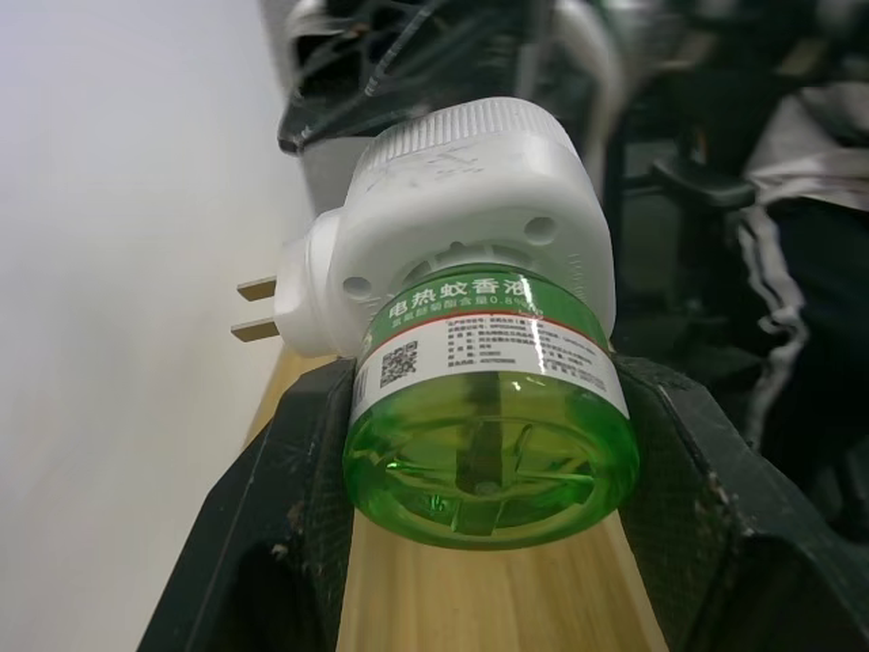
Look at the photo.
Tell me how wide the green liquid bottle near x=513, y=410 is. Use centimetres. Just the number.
3.7
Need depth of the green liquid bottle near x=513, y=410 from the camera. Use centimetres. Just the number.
6.6
